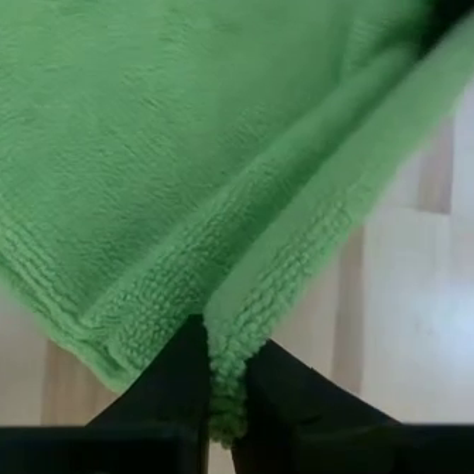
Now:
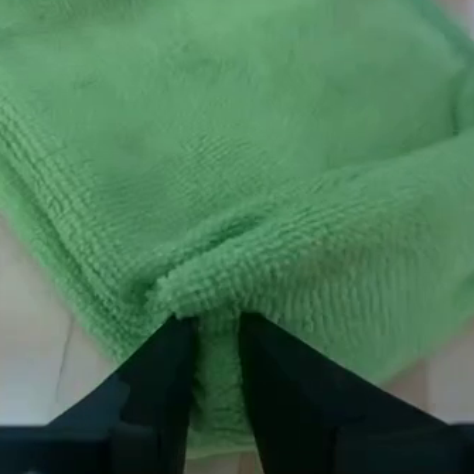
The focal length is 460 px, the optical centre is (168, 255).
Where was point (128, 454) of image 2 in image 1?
on the gripper
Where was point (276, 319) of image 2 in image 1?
moved
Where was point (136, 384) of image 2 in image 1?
on the gripper
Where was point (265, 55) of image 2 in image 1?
out of view
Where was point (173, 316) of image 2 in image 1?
moved
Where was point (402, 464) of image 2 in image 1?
on the gripper
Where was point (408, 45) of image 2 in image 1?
out of view
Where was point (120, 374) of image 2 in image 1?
on the gripper
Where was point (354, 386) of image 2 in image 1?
on the gripper
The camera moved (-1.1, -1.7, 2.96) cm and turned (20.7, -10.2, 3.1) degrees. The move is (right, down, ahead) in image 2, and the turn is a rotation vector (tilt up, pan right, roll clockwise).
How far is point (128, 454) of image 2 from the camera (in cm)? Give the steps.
Match in image 1: it moves with the camera, so can't triangulate
Depth by eye ≈ 3.8 cm
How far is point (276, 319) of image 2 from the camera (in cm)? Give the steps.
Match in image 1: it moved, so can't triangulate
Depth by eye ≈ 10.3 cm
